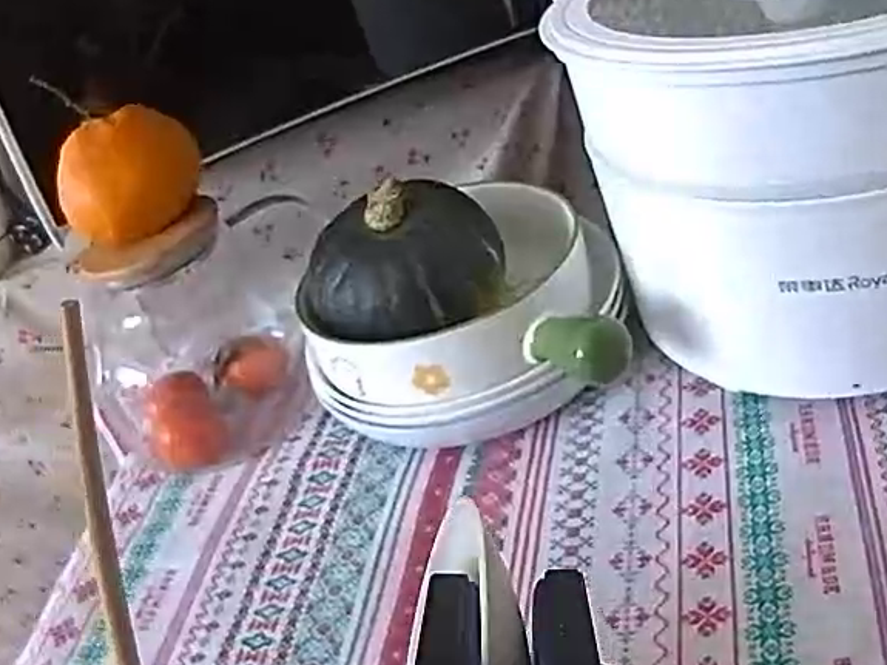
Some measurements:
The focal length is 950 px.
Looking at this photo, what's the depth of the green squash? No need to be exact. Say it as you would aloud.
four hundred thirty-seven millimetres
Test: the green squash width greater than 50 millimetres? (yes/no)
yes
